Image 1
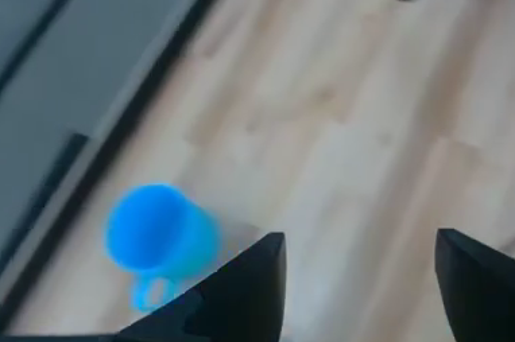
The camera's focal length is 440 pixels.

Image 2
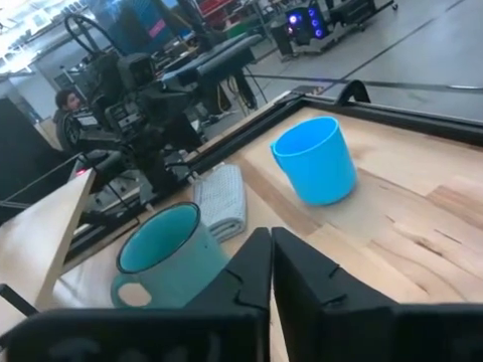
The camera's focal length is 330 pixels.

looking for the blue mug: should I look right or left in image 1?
Left.

